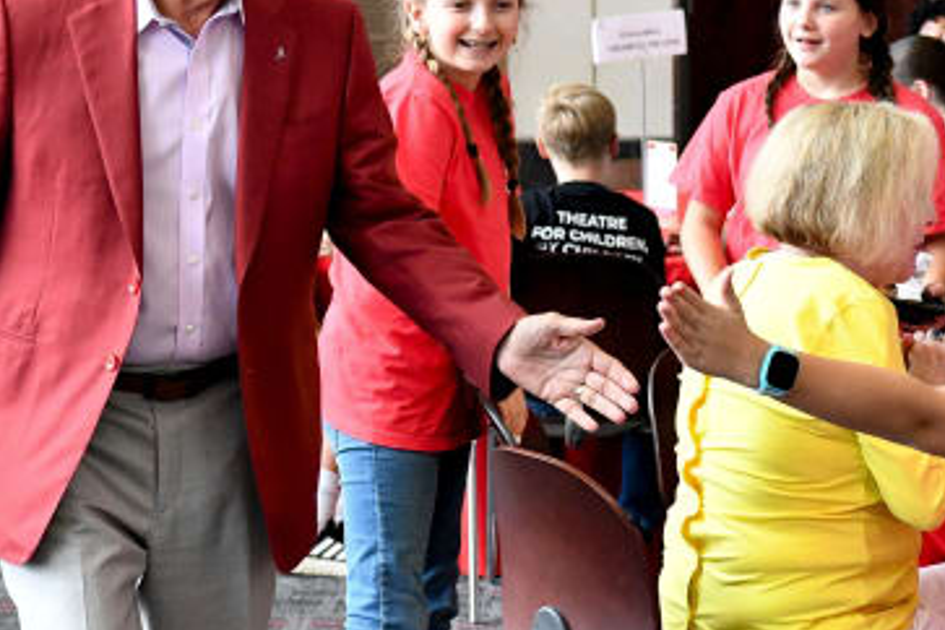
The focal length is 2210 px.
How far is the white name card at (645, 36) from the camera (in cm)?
721.9
